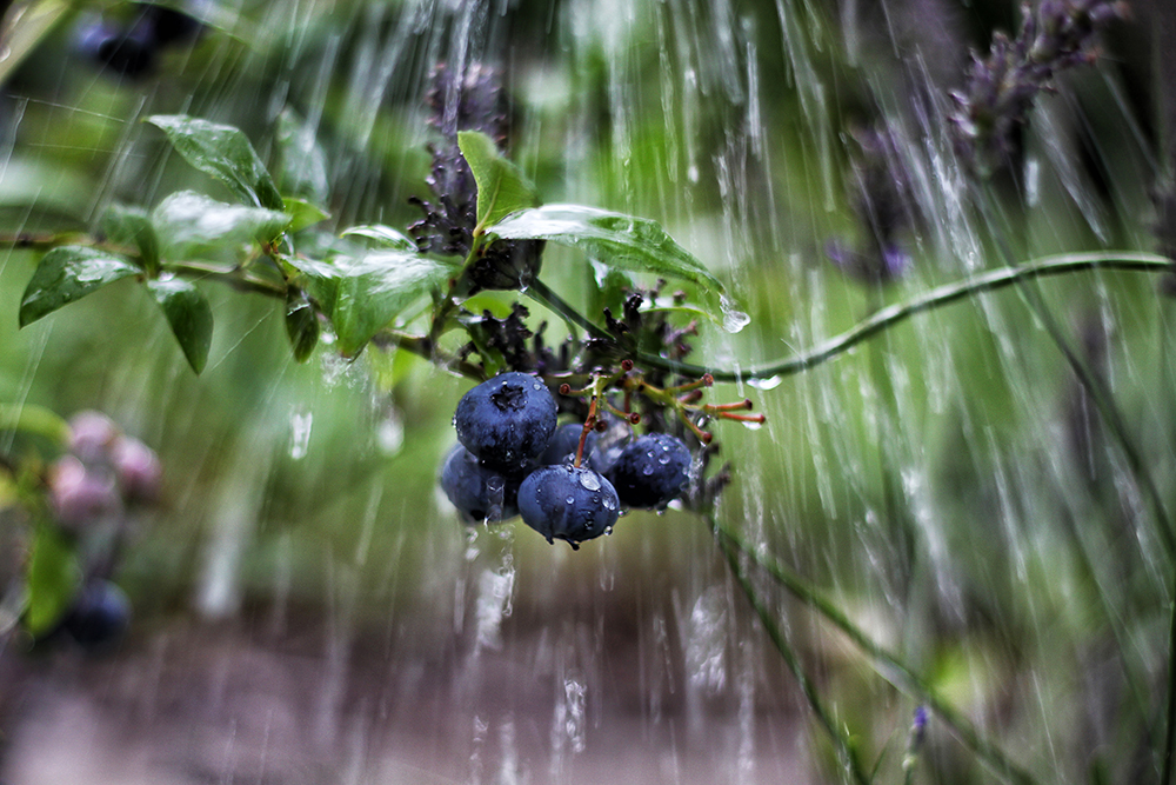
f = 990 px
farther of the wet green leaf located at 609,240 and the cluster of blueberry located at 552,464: The cluster of blueberry.
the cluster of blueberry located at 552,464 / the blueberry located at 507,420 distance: 0.6 inches.
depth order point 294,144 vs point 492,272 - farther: Point 294,144.
